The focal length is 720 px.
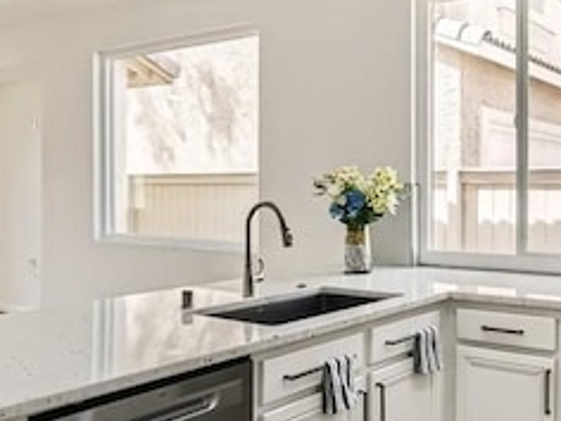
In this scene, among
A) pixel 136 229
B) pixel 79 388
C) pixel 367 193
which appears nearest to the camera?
pixel 79 388

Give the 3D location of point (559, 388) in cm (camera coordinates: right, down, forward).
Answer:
(104, 66, 256)

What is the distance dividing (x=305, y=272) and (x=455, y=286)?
124 cm

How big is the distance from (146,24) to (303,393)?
364 centimetres

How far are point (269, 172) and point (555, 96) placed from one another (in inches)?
71.0

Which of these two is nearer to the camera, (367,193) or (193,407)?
(193,407)

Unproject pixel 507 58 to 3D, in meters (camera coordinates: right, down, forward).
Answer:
(1.14, -0.76, 3.44)

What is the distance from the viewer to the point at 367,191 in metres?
3.37

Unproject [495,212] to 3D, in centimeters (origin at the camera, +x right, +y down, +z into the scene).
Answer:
(109, 1, 350)

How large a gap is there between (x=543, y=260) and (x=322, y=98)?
1.56 m

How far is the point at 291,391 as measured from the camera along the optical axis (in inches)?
85.9

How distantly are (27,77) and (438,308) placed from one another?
5101mm

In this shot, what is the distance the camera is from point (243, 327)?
86.6 inches

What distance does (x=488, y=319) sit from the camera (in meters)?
2.76

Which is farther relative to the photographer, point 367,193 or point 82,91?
point 82,91

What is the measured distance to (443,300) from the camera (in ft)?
9.25

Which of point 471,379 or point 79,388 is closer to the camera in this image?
point 79,388

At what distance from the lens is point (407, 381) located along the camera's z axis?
2.66 m

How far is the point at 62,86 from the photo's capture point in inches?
229

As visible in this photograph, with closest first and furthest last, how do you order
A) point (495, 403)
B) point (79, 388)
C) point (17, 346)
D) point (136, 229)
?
point (79, 388) < point (17, 346) < point (495, 403) < point (136, 229)

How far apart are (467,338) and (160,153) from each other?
3.15 m

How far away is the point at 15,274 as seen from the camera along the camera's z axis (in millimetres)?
7382

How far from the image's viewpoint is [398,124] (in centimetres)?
373
